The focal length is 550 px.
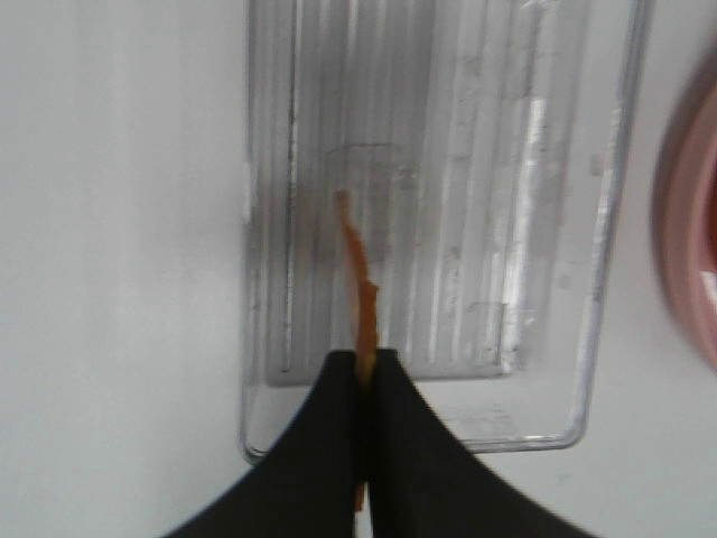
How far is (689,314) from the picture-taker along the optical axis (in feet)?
0.859

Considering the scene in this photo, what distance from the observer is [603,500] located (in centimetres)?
29.3

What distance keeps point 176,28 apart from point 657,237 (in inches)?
9.29

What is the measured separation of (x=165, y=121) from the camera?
22.3 centimetres

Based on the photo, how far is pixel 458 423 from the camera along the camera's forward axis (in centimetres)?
27.0

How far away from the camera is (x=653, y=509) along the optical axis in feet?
0.984

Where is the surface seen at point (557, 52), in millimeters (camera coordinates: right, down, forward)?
(89, -85, 246)

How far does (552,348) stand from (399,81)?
148 millimetres

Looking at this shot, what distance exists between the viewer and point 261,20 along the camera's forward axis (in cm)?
22.2

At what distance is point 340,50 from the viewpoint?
0.753 feet

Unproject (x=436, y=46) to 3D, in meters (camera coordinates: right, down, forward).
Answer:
(0.034, -0.084, 0.236)

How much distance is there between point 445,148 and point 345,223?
0.055 metres

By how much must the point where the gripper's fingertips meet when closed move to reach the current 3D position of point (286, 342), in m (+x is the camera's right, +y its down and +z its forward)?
(-0.031, 0.012, 0.126)

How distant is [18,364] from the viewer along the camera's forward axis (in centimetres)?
22.8

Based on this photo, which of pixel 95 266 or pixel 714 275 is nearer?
pixel 95 266

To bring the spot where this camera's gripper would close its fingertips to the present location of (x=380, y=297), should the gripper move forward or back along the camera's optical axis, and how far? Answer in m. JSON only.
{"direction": "forward", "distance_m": 0.130}

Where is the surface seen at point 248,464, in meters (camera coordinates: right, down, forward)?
(-0.049, 0.100, 0.254)

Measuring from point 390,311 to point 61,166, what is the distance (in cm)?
14.9

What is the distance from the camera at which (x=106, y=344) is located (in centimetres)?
23.4

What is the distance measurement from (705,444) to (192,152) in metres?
0.301

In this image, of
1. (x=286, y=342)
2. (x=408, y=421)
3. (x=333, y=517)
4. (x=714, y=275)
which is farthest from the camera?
(x=714, y=275)

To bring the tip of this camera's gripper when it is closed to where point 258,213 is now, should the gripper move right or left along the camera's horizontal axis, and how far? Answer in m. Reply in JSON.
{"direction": "left", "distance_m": 0.042}

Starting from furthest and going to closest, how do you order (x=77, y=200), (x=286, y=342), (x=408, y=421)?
(x=286, y=342), (x=77, y=200), (x=408, y=421)

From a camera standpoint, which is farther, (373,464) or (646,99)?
(646,99)

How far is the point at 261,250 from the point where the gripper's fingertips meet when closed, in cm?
12.8

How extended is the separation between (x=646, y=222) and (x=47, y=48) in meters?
0.270

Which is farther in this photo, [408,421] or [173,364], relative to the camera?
[173,364]
